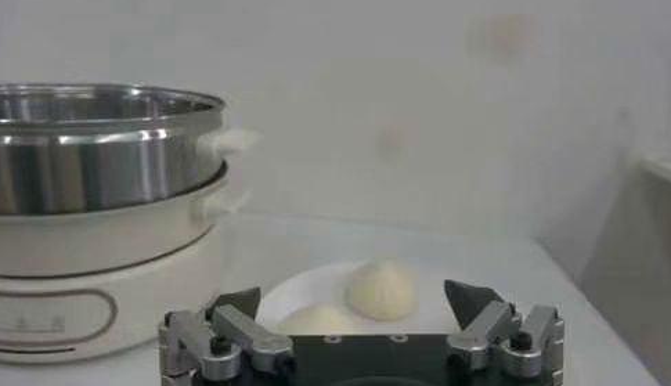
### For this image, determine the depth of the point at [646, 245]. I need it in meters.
The point at [646, 245] sits about 0.766 meters away.

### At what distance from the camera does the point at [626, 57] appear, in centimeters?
It's roughly 68.1 centimeters from the lens.

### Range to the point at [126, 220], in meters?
0.391 meters or so.

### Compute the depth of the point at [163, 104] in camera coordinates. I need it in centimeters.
Depth: 59.1 centimeters.

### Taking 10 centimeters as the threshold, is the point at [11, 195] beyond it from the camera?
Yes.

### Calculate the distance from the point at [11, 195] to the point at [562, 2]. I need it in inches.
Roughly 28.5 inches in a straight line.

